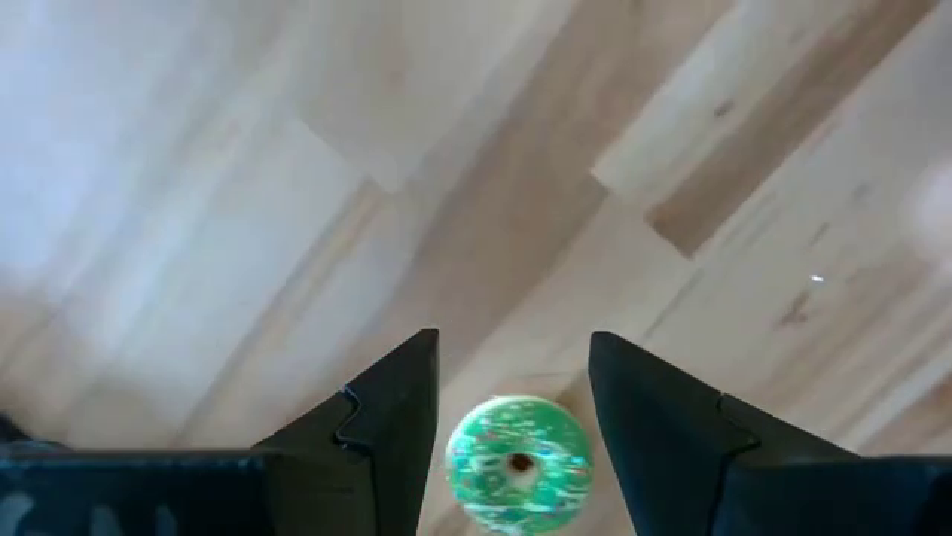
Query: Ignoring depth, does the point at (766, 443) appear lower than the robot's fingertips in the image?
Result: yes
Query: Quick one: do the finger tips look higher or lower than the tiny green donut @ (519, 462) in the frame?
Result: higher
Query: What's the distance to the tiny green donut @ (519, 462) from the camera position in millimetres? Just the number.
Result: 162
